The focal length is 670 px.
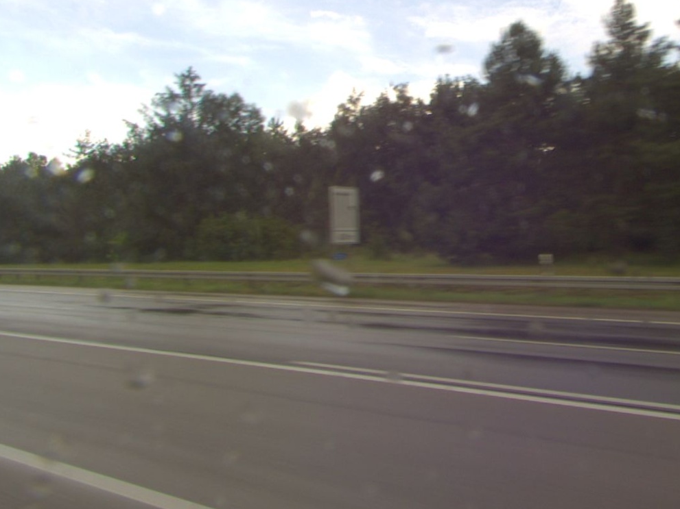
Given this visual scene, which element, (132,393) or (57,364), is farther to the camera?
(57,364)

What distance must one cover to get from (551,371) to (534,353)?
5.11ft

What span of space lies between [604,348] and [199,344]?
6360 mm

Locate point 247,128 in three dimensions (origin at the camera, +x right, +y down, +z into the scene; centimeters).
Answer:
(-682, -932, 5376)

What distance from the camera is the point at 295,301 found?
2073cm

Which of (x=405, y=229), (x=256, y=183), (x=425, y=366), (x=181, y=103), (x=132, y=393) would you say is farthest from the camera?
(x=256, y=183)

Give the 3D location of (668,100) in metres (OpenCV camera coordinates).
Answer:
(14.14, -6.45, 27.08)

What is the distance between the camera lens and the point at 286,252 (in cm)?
4226

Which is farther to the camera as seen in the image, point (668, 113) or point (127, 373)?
point (668, 113)

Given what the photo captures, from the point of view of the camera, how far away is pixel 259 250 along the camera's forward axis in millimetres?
42877

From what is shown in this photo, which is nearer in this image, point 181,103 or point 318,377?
point 318,377

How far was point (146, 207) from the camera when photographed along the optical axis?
4905 cm

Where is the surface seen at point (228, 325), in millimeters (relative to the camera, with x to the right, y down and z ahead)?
(-2103, 1339, 13878)

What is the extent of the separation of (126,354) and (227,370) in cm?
243

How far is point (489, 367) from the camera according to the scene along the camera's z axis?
833 cm

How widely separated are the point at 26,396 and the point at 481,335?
675 centimetres

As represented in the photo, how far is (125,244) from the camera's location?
158 feet

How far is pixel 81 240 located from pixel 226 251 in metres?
24.9

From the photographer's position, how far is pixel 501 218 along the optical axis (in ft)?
93.9

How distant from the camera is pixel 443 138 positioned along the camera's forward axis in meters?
44.4

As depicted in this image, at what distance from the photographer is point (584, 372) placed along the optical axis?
7873 millimetres

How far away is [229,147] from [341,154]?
27.0 feet

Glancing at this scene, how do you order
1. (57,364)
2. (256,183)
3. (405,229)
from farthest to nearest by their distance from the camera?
(256,183), (405,229), (57,364)
